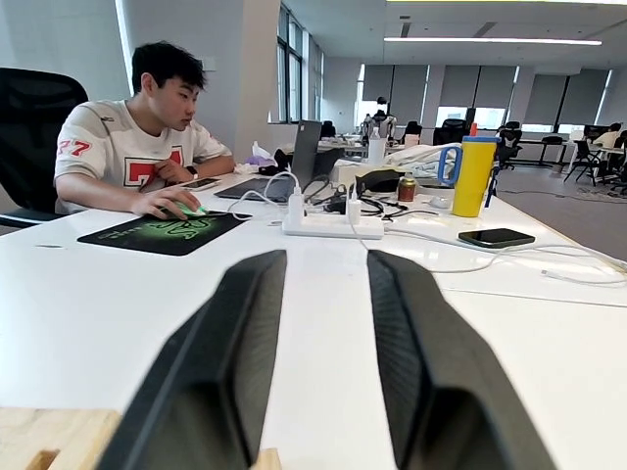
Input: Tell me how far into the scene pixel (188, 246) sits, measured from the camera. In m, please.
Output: 0.564 meters
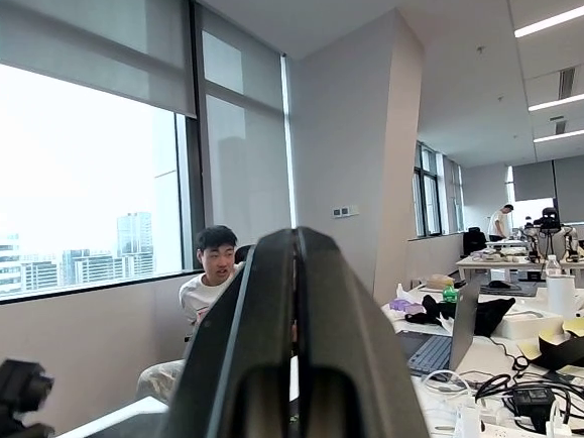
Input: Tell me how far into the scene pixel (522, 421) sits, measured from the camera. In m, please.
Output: 0.589 meters
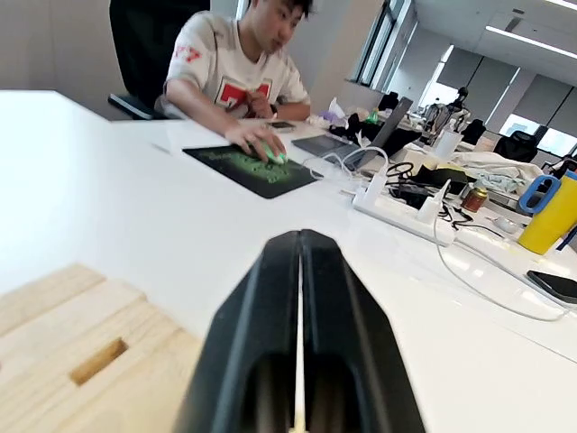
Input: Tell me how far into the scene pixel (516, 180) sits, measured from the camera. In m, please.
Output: 1.251 meters
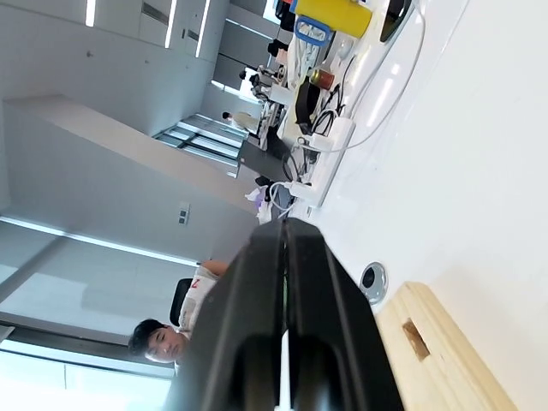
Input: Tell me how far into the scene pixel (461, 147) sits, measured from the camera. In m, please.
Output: 0.269 meters
